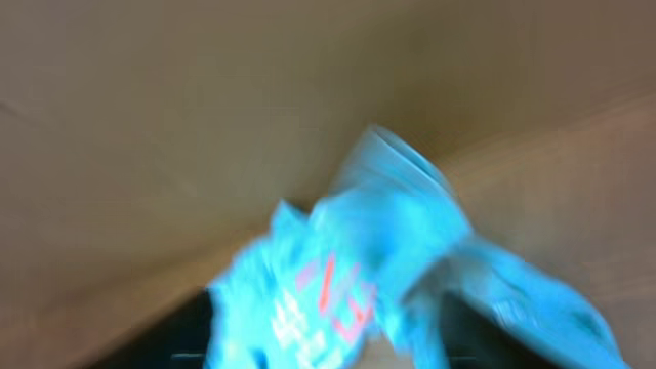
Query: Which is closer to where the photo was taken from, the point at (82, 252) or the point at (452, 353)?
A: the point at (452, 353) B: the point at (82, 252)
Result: A
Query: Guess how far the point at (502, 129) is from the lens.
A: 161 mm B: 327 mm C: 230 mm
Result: B
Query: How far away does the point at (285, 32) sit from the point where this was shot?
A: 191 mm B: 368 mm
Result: A
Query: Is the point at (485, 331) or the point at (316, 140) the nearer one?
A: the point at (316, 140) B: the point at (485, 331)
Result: B
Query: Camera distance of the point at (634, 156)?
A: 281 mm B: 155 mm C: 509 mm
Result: A
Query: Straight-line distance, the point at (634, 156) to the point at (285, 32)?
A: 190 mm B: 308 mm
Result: B
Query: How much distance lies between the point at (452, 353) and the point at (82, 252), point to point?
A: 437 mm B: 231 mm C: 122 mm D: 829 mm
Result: A
